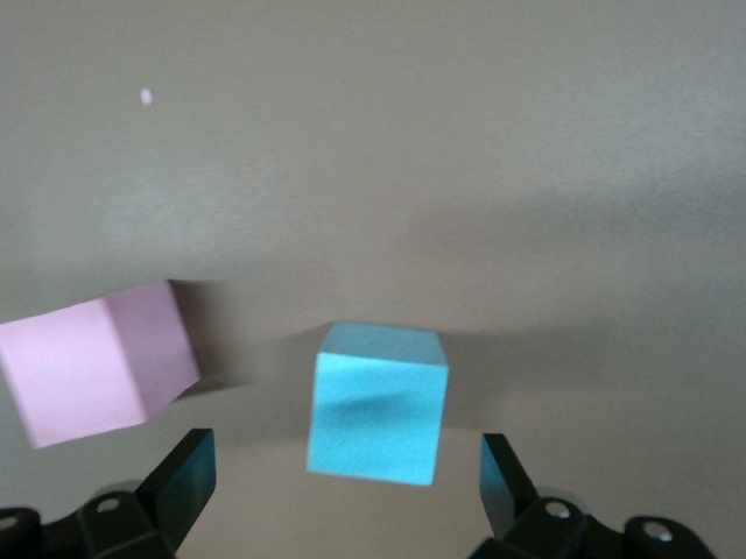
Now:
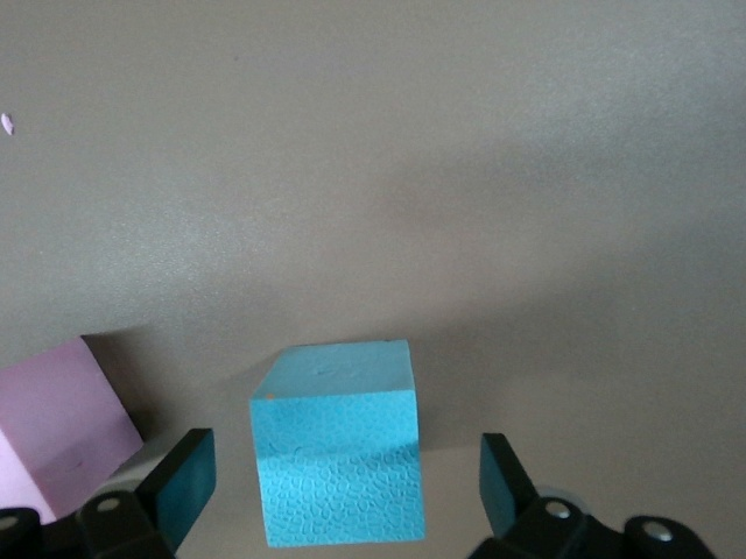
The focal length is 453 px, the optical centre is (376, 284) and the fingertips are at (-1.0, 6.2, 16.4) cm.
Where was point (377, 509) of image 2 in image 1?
[400, 454]
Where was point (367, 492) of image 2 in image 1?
[395, 439]
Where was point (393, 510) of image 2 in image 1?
[412, 457]
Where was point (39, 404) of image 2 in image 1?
[138, 327]
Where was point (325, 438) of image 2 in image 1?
[372, 392]
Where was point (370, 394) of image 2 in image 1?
[413, 364]
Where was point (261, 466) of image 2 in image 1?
[317, 405]
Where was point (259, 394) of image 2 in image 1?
[326, 349]
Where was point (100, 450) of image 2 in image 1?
[175, 373]
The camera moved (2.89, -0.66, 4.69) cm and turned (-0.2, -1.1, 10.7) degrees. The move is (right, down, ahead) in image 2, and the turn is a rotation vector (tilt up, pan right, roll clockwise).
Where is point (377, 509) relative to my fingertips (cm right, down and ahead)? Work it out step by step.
Match in image 1: (400, 454)
Lens distortion: small
Without the rotation = (400, 454) rotated by (0.2, 1.1, -10.7) degrees = (440, 444)
Parallax in y = 444 − 509 = -65 px
Pixels from centre = 444 − 284 = 160 px
Depth = (focal length × move down − pixels from centre × move ahead) ÷ parallax = (453 × (-0.66) − 160 × 4.69) ÷ (-65) = (-298.98 − 750.4) ÷ (-65) = -1049.38 ÷ (-65) = 16.1 cm
Right of the camera = (x − centre x) × depth ÷ focal length = (377 − 376) × 16.1 ÷ 453 = 0.0 cm
Down from the camera = (y − centre y) × depth ÷ focal length = (509 − 284) × 16.1 ÷ 453 = 8.0 cm
Offset = (right, down, depth) − fingertips = (0.0, 8.0, 16.1) − (-1.0, 6.2, 16.4) = (1.0, 1.8, -0.3) cm
Between the fingers? no
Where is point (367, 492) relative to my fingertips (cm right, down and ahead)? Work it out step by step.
Match in image 1: (395, 439)
Lens distortion: small
Without the rotation = (395, 439) rotated by (0.2, 1.1, -10.7) degrees = (432, 430)
Parallax in x = 432 − 367 = 65 px
Pixels from centre = 432 − 376 = 56 px
Depth = (focal length × move right − pixels from centre × move ahead) ÷ parallax = (453 × 2.89 − 56 × 4.69) ÷ 65 = (1309.17 − 262.64) ÷ 65 = 1046.53 ÷ 65 = 16.1 cm
Right of the camera = (x − centre x) × depth ÷ focal length = (367 − 376) × 16.1 ÷ 453 = -0.3 cm
Down from the camera = (y − centre y) × depth ÷ focal length = (492 − 284) × 16.1 ÷ 453 = 7.4 cm
Offset = (right, down, depth) − fingertips = (-0.3, 7.4, 16.1) − (-1.0, 6.2, 16.4) = (0.7, 1.2, -0.3) cm
Between the fingers? maybe
